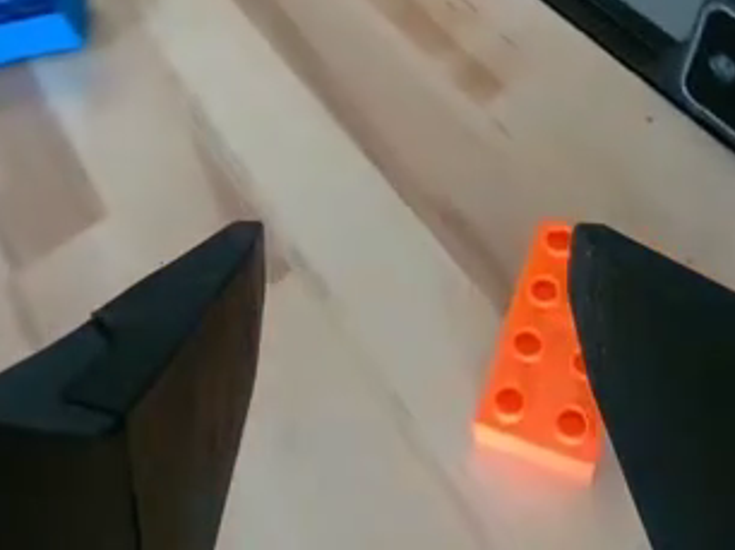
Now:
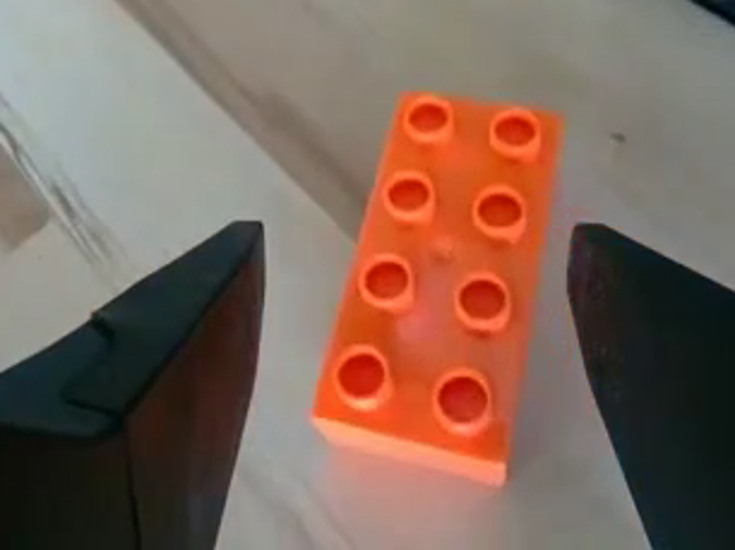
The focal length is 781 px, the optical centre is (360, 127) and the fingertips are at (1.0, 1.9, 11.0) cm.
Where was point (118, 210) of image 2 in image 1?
[333, 269]
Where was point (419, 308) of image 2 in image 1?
[547, 364]
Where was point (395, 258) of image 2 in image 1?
[533, 330]
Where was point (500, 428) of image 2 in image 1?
[592, 444]
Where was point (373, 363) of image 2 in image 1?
[516, 394]
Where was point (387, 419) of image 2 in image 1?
[524, 429]
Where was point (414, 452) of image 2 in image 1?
[538, 453]
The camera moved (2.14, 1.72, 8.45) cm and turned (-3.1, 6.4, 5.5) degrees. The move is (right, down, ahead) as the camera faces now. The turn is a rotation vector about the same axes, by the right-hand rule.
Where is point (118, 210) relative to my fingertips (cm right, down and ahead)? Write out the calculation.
In image 1: (333, 269)
Lens distortion: small
Corrected for the turn = (333, 269) rotated by (3.1, -6.4, -5.5) degrees = (257, 233)
Parallax in x = 257 - 118 = 139 px
Pixels from centre = 257 - 360 = -103 px
Depth = (focal length · move right - pixels from centre · move ahead) / parallax = (781 · 2.14 - (-103) · 8.45) / 139 = (1671.34 - (-870.35)) / 139 = 2541.69 / 139 = 18.3 cm
Right of the camera = (x - centre x) · depth / focal length = (118 - 360) · 18.3 / 781 = -5.7 cm
Down from the camera = (y - centre y) · depth / focal length = (210 - 127) · 18.3 / 781 = 1.9 cm
From the fingertips = (right, down, depth) - fingertips = (-5.7, 1.9, 18.3) - (1.0, 1.9, 11.0) = (-6.7, 0.0, 7.3) cm
Between the fingers? no
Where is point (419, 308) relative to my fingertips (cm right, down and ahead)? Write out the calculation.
In image 1: (547, 364)
Lens distortion: small
Corrected for the turn = (547, 364) rotated by (3.1, -6.4, -5.5) degrees = (474, 300)
Parallax in x = 474 - 419 = 55 px
Pixels from centre = 474 - 360 = 114 px
Depth = (focal length · move right - pixels from centre · move ahead) / parallax = (781 · 2.14 - 114 · 8.45) / 55 = (1671.34 - 963.3) / 55 = 708.04 / 55 = 12.9 cm
Right of the camera = (x - centre x) · depth / focal length = (419 - 360) · 12.9 / 781 = 1.0 cm
Down from the camera = (y - centre y) · depth / focal length = (308 - 127) · 12.9 / 781 = 3.0 cm
From the fingertips = (right, down, depth) - fingertips = (1.0, 3.0, 12.9) - (1.0, 1.9, 11.0) = (0.0, 1.1, 1.9) cm
Between the fingers? maybe
